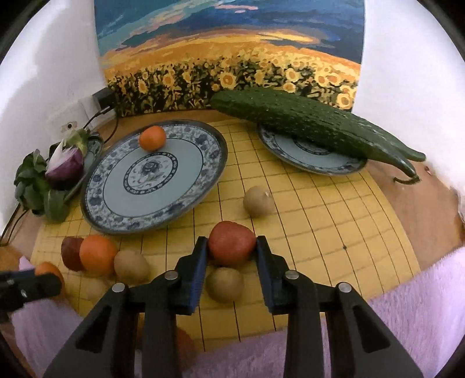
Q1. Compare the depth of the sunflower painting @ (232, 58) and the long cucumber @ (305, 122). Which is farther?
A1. the sunflower painting

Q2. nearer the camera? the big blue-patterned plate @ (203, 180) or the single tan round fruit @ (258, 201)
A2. the single tan round fruit

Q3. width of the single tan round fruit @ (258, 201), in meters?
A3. 0.024 m

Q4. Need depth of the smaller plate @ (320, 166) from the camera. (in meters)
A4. 0.177 m

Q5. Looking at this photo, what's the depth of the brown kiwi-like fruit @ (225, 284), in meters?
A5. 0.098 m

